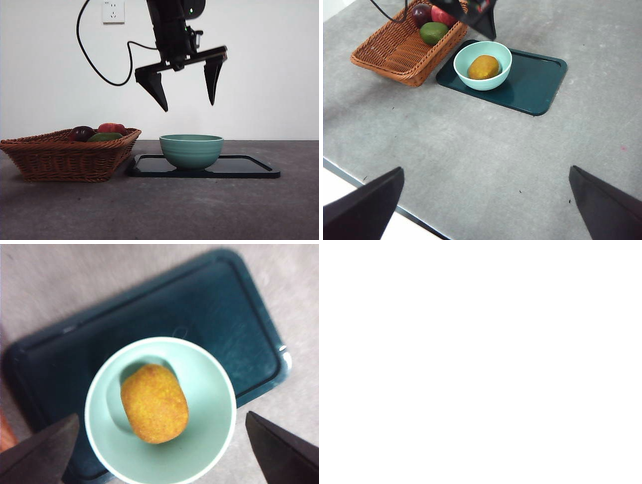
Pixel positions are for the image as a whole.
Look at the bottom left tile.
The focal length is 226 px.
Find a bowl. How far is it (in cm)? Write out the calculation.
Position in the image: (211, 428)
Edge pixels: (84, 410), (236, 410)
Size in the image = 236 - 84 = 152 px
Real size ≈ 12.7 cm
Distance from the camera = focal length × real size / size in the image = 226 × 12.7 / 152 = 18.9 cm
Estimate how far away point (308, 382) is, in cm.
26.2
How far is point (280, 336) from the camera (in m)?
0.259
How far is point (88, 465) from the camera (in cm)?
22.8
